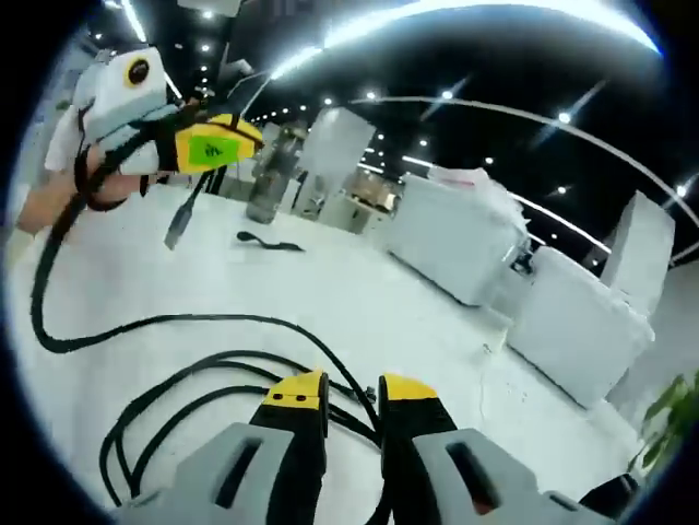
Relative to the camera, the spot at pixel column 315, row 255 sits at a depth of 436mm.
The extra depth of the spot at pixel column 403, row 74 over the Velcro strap seen at column 283, row 246 is 2183mm.
Comparing the spot at pixel column 529, row 123 and the white tabletop seen at column 328, row 284, the more distant object is the spot at pixel column 529, row 123.
The distance between the lens and the spot at pixel column 512, row 121 is 2326mm.
The spot at pixel column 368, row 230 lies at roughly 3337mm from the camera.
The distance between the camera and the spot at pixel column 252, row 96 comes out to 516mm.
The spot at pixel column 431, row 281 has a depth from the camera of 702mm.
